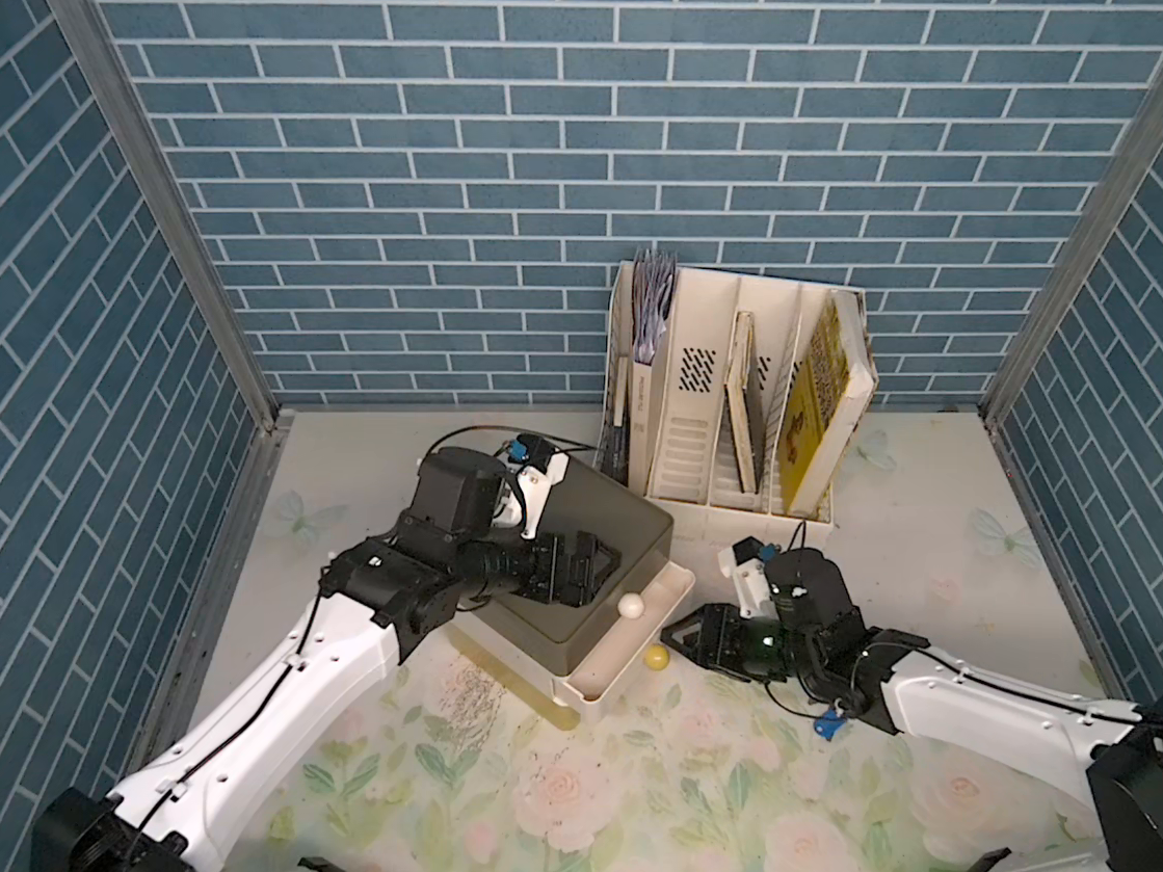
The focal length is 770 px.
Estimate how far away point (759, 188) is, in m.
0.977
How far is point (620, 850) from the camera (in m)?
0.819
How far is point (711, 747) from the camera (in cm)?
89.1
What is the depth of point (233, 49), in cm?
85.1
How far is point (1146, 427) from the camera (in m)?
0.931
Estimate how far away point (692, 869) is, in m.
0.810
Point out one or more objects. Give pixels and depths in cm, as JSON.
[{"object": "white file organizer rack", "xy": [725, 397], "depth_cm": 99.7}, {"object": "yellow cover book", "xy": [836, 389], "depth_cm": 92.1}, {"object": "blue spine book", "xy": [628, 443], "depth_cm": 94.6}]
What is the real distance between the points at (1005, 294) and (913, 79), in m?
0.378
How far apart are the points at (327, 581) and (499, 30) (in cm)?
63.9
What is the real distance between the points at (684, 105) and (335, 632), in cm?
71.5
